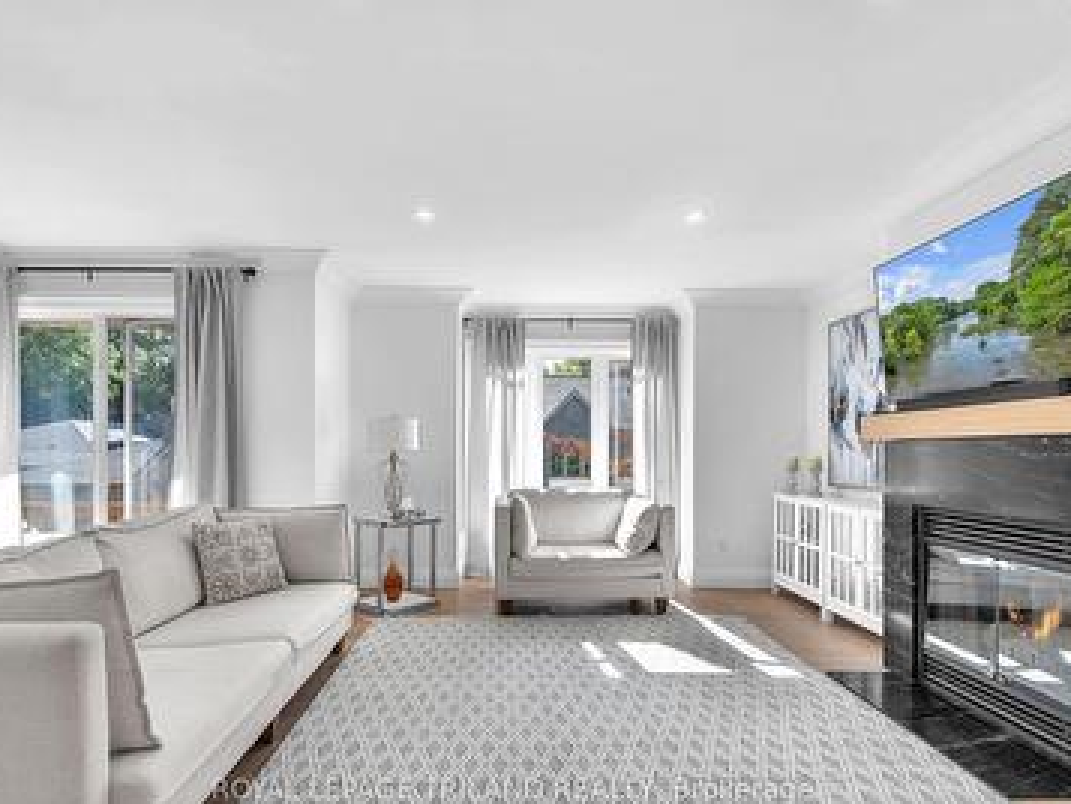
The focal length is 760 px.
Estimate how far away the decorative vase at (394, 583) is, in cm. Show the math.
Opposite edges: (392, 559), (391, 602)
Real size: about 31.3 cm
Size in pixels = sqrt((392 - 391)^2 + (602 - 559)^2) = 43 px
Distance from the camera = focal length * real size / size in pixels = 760 * 31.3 / 43 = 553.2 cm
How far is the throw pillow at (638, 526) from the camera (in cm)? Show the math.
Opposite edges: (636, 497), (636, 554)
Real size: about 40.2 cm
Size in pixels = 554 - 497 = 57 px
Distance from the camera = focal length * real size / size in pixels = 760 * 40.2 / 57 = 536.0 cm
